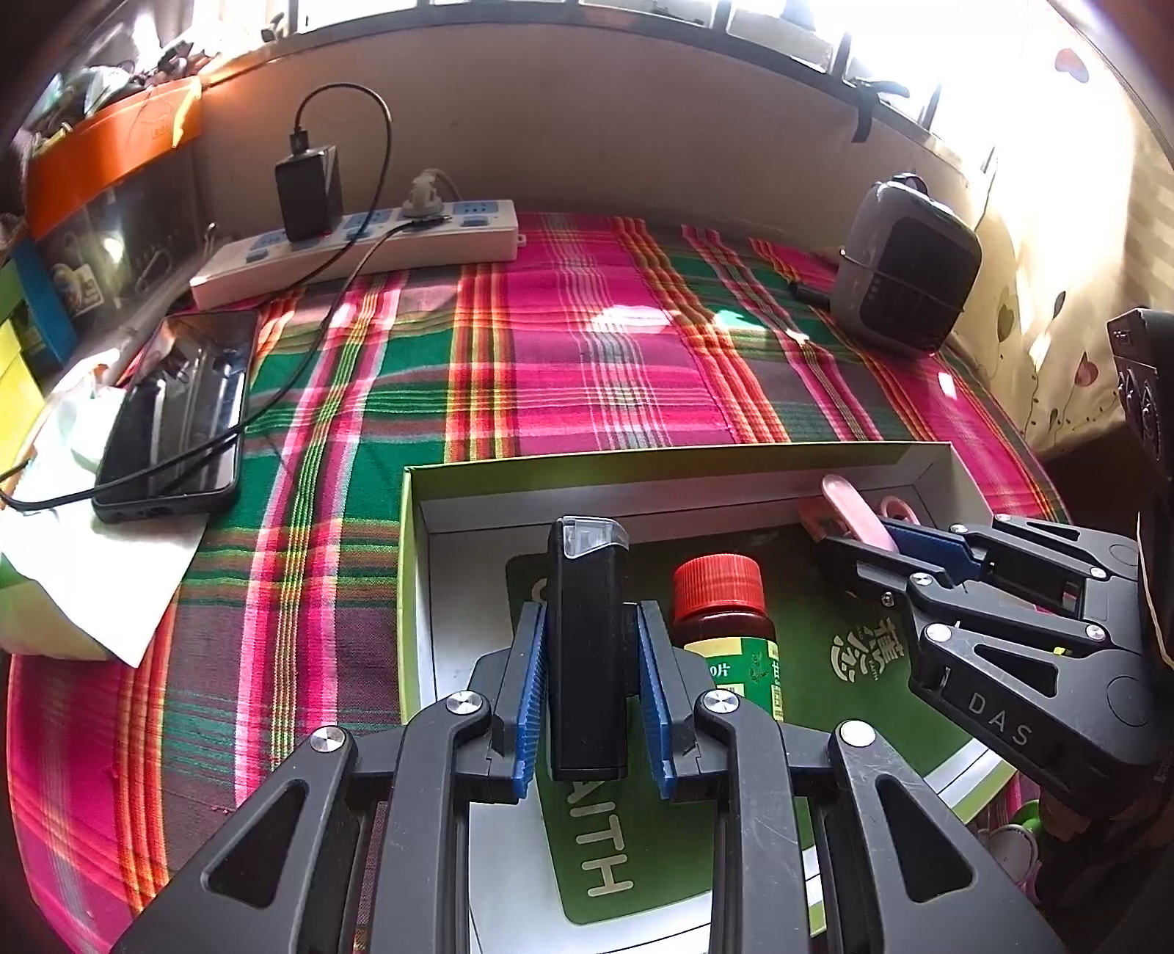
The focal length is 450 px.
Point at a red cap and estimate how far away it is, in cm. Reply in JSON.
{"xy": [719, 581], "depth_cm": 12.3}
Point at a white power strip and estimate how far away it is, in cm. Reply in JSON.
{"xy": [483, 230], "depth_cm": 25.5}
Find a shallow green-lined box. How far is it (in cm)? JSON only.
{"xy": [548, 882], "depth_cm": 8.9}
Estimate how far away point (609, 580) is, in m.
0.11
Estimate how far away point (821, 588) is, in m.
0.15
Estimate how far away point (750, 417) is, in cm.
21.0
